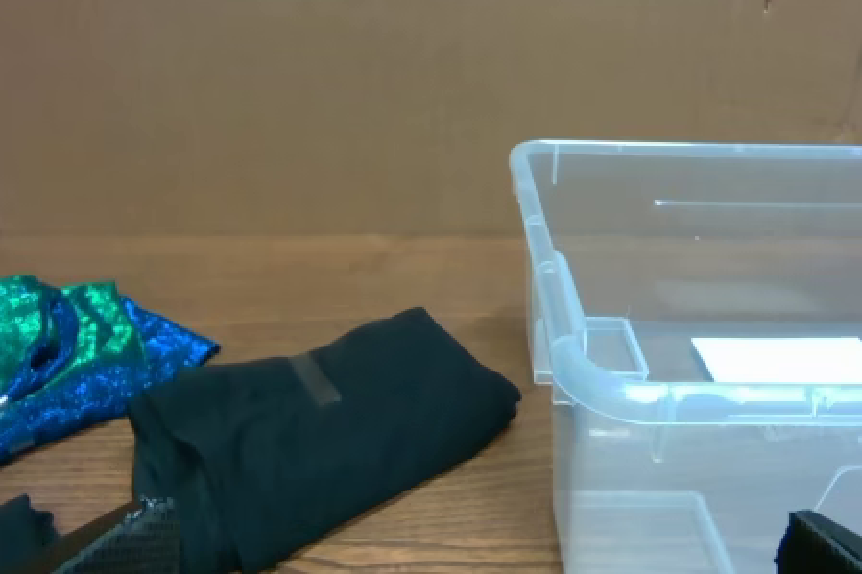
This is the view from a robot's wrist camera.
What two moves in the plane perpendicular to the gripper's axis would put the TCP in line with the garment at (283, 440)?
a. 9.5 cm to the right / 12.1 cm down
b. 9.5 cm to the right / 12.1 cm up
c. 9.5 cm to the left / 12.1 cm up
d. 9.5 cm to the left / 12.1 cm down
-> d
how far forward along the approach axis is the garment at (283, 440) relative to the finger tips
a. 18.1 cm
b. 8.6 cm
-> a
